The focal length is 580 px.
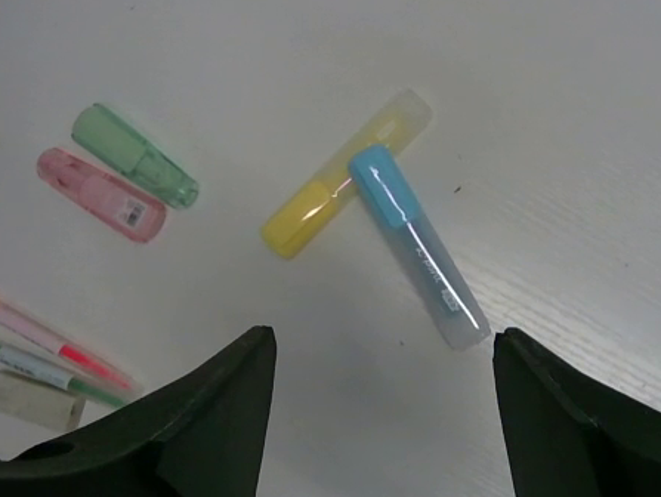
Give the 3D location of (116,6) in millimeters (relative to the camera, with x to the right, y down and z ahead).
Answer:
(-132, -150, 376)

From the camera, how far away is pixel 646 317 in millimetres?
290

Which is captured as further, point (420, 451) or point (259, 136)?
point (259, 136)

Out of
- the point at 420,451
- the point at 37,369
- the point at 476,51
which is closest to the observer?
the point at 420,451

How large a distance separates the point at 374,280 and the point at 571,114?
0.469 feet

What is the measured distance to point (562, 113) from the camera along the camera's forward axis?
312 millimetres

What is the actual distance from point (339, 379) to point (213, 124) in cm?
16.5

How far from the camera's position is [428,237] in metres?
0.309

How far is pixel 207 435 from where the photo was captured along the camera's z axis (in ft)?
0.319

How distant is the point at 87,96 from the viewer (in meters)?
0.372

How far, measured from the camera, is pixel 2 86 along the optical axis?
38.4 cm

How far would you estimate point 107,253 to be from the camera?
35.6 centimetres

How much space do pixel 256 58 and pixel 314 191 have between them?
92mm

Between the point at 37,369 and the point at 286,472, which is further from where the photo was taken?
the point at 37,369

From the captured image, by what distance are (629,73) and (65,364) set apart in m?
0.361

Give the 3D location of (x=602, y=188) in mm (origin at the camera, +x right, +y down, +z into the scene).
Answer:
(148, -33, 303)

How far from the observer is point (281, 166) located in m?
0.341

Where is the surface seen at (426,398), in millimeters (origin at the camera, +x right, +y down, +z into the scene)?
(52, 81, 308)

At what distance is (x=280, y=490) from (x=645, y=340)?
0.694 feet

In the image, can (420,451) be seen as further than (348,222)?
No

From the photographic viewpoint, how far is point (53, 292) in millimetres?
359

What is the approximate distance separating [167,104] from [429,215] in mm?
171

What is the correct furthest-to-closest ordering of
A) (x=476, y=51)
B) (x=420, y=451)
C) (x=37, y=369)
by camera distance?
(x=37, y=369) → (x=476, y=51) → (x=420, y=451)
